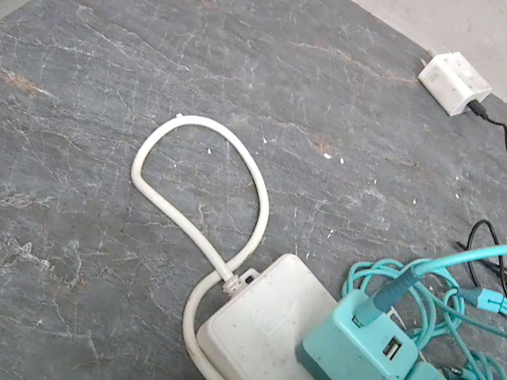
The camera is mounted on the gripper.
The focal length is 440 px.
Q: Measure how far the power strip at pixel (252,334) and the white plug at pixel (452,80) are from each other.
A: I get 382mm.
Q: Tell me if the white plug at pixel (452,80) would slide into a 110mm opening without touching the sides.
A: yes
